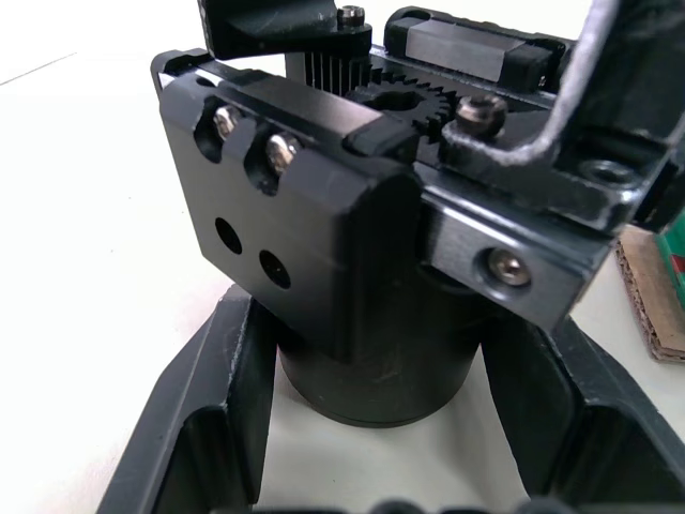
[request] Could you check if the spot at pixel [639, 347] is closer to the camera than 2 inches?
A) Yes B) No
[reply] B
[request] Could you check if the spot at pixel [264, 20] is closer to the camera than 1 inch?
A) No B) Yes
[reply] A
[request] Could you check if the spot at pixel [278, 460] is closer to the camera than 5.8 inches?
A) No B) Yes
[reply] B
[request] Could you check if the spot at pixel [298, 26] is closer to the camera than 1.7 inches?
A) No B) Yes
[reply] A
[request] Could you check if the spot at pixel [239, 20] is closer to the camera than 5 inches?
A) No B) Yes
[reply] B
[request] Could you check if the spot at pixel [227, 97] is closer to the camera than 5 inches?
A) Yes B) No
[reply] A
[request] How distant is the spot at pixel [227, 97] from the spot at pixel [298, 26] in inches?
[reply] 0.8 inches.
